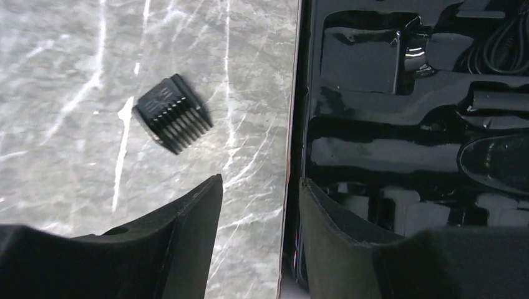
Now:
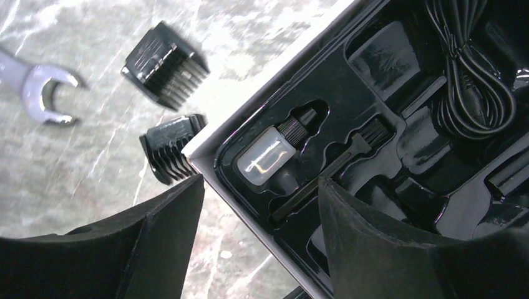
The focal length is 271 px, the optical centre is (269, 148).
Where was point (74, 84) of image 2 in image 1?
out of view
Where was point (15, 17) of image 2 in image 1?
out of view
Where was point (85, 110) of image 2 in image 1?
out of view
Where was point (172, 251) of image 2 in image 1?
on the gripper
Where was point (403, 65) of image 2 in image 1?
out of view
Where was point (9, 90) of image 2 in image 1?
out of view
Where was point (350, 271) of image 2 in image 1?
on the gripper
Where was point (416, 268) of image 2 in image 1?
on the gripper
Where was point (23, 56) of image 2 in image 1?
out of view
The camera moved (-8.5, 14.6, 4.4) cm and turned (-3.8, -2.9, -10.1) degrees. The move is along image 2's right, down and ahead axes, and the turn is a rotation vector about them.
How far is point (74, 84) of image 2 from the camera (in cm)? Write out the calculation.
Match in image 1: out of view, so can't triangulate
Estimated depth ≈ 20.8 cm
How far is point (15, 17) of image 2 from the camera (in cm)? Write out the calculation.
Match in image 1: out of view, so can't triangulate
Estimated depth ≈ 21.4 cm
